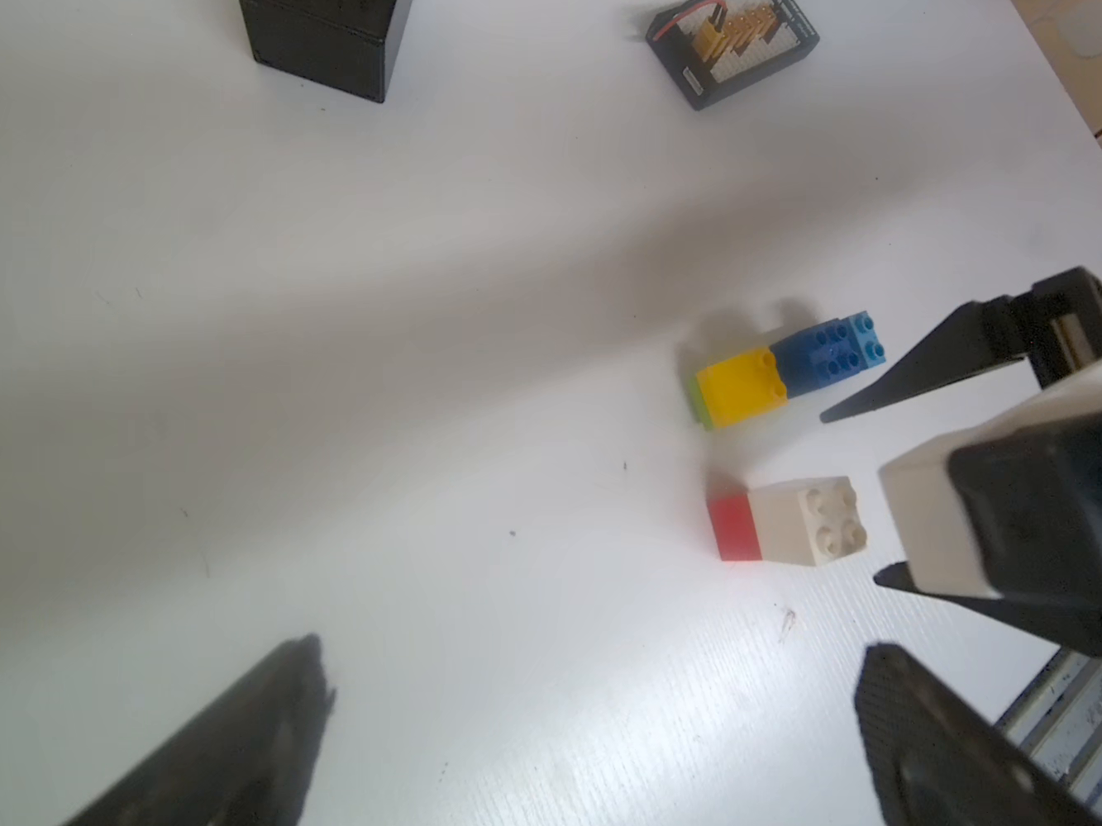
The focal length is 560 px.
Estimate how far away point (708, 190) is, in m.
0.38
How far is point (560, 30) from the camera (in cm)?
37.9
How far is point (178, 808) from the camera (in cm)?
6.4
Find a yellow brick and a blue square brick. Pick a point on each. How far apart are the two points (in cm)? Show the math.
Yellow brick: pixel (740, 386), depth ~ 30.5 cm
Blue square brick: pixel (828, 351), depth ~ 30.3 cm
Gap across the image ~ 5.1 cm
Depth gap = 30.5 - 30.3 = 0.2 cm
Distance = sqrt(gap across the image**2 + depth gap**2) = sqrt(5.1**2 + 0.2**2) = 5.1 cm
